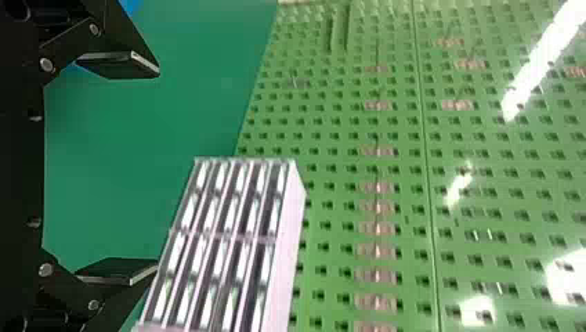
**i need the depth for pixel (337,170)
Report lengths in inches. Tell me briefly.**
The estimated depth of pixel (337,170) from the camera is 29.1 inches.

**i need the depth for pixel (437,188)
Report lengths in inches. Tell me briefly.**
The estimated depth of pixel (437,188) from the camera is 26.3 inches.

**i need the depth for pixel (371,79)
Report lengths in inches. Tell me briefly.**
The estimated depth of pixel (371,79) from the camera is 34.5 inches.

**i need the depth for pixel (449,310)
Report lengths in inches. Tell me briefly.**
The estimated depth of pixel (449,310) from the camera is 21.5 inches.

